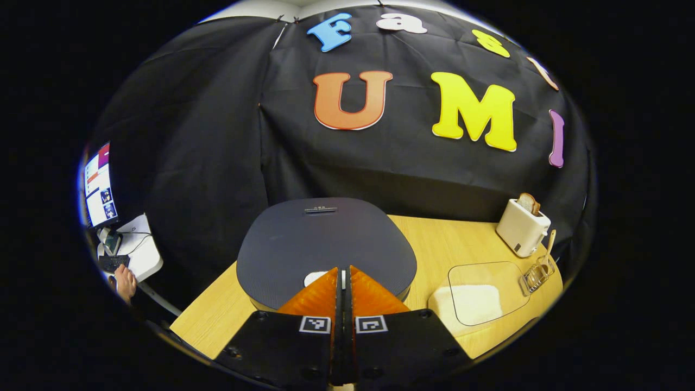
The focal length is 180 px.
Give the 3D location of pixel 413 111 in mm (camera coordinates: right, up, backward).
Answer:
(218, 320, -468)

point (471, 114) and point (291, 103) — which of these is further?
point (291, 103)

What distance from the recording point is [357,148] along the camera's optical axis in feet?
1.861

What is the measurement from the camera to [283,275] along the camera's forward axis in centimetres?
12.9

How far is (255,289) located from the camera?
0.108 meters

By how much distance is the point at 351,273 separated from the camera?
127 millimetres

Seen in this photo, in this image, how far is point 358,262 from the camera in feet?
0.491

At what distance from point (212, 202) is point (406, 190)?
0.831 meters

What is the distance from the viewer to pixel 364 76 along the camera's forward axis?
480 millimetres

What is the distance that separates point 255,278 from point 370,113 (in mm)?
590

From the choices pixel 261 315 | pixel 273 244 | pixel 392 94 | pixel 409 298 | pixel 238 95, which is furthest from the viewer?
pixel 238 95

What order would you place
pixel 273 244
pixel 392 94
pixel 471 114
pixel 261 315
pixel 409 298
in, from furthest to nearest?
pixel 392 94, pixel 471 114, pixel 409 298, pixel 273 244, pixel 261 315

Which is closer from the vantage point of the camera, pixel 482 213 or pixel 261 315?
pixel 261 315

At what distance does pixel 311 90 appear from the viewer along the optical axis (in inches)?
22.03

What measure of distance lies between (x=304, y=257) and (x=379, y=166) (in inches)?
18.75

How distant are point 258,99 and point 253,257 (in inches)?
31.81

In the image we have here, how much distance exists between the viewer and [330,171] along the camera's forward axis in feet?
2.066

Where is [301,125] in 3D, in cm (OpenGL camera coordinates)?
(-17.5, 31.4, -59.9)

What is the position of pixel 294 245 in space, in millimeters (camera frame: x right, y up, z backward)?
(-55, -58, -169)

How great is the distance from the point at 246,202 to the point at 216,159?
0.278 m

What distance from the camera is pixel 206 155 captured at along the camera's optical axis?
1.753ft

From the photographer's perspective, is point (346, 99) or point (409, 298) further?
point (346, 99)

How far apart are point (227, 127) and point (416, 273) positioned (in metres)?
0.901
